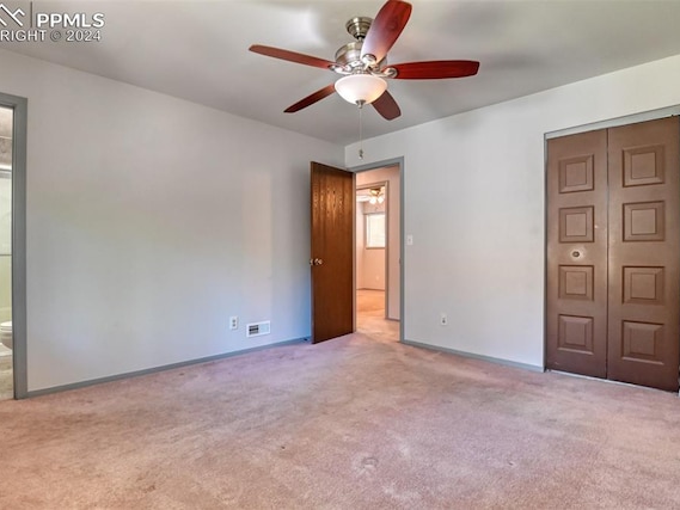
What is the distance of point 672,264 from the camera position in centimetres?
272

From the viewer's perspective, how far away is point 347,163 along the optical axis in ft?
16.2

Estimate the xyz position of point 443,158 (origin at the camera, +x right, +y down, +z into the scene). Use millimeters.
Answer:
(1110, -1035, 3935)

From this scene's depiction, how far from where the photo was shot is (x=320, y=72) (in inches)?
110

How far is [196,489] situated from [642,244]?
11.1 ft

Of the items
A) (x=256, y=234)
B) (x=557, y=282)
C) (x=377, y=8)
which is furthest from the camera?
(x=256, y=234)

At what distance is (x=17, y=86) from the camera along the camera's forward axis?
8.42 feet

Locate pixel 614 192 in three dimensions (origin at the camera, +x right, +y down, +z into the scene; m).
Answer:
(2.19, -0.50, 2.94)

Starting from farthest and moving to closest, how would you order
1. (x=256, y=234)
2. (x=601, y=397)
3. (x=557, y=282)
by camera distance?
1. (x=256, y=234)
2. (x=557, y=282)
3. (x=601, y=397)

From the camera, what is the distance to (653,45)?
2.51 meters

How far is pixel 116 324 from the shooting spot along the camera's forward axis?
9.83 feet

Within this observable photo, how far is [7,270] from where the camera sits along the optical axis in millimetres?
3803

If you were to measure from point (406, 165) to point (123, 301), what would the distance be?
3179mm

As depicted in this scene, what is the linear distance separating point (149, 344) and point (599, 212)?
3937 mm

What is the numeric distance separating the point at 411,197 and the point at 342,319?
170cm

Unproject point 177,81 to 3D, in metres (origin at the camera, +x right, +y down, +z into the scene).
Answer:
(-1.33, -1.42, 2.99)

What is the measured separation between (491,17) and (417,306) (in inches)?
111

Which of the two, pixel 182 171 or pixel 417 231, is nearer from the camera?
pixel 182 171

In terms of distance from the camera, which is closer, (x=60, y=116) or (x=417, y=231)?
(x=60, y=116)

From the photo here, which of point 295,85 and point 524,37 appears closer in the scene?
point 524,37

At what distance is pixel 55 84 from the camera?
8.90ft

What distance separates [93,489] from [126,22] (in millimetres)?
2503

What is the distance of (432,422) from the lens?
2263 mm
